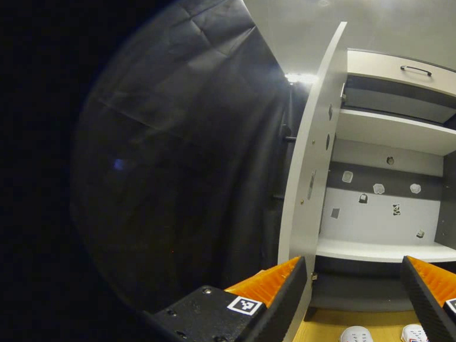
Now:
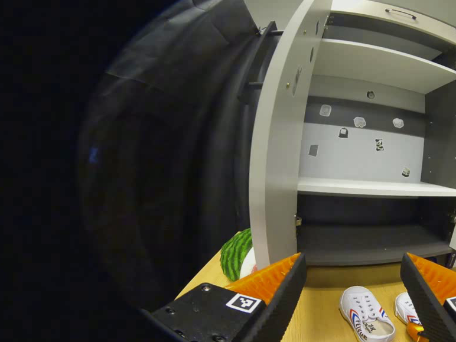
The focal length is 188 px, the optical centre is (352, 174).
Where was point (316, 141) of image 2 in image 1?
[337, 205]
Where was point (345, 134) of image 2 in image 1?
[364, 200]
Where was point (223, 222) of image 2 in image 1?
[249, 259]
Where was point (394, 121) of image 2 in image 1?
[412, 186]
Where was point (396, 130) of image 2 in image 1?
[413, 195]
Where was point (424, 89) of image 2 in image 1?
[442, 151]
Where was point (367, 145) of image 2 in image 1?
[385, 210]
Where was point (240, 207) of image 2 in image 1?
[266, 248]
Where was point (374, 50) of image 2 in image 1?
[390, 122]
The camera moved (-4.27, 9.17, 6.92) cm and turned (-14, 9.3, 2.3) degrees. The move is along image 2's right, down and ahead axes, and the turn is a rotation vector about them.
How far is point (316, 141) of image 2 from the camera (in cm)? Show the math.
In image 1: (337, 205)
Lens distortion: too large to triangulate
Estimated depth ≈ 63.4 cm
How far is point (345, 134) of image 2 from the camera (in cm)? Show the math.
In image 1: (364, 200)
Lens distortion: too large to triangulate
Estimated depth ≈ 65.0 cm
